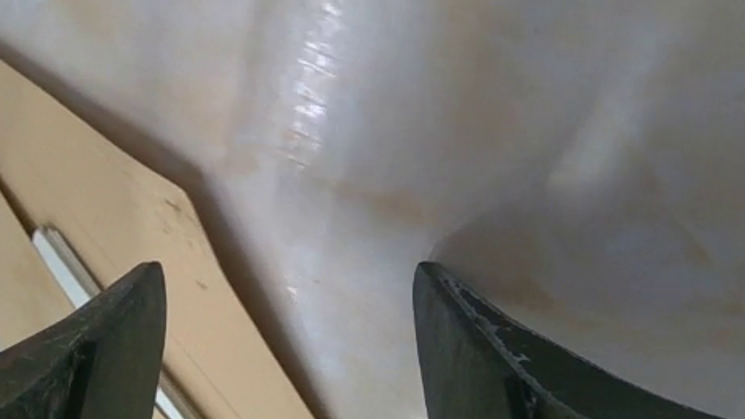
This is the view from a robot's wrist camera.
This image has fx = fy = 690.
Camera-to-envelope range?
0.236 metres
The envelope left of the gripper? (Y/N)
Y
